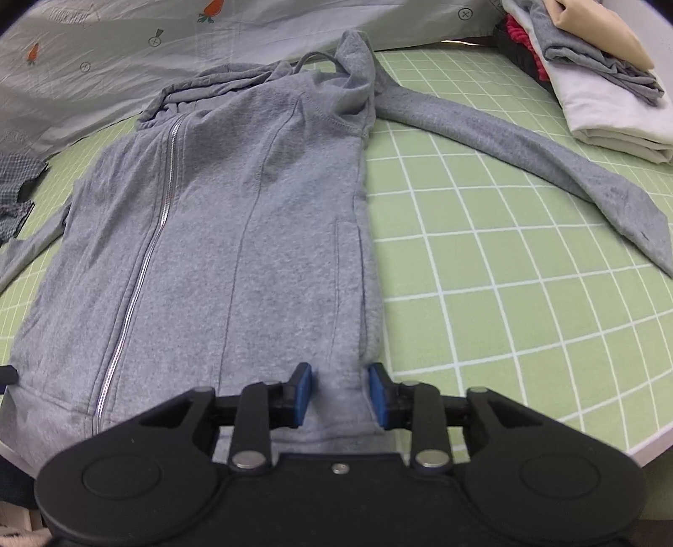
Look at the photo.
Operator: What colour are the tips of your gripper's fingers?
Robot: Blue
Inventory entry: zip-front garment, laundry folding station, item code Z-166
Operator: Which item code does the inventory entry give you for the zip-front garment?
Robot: The item code for the zip-front garment is Z-166.
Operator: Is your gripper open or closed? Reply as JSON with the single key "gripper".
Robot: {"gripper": "open"}
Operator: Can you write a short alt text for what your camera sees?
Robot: A zipped garment lies spread out on a grid-patterned surface in front of a gripper, with folded fabrics stacked nearby.
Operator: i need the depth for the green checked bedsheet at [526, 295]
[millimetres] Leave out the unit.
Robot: 190
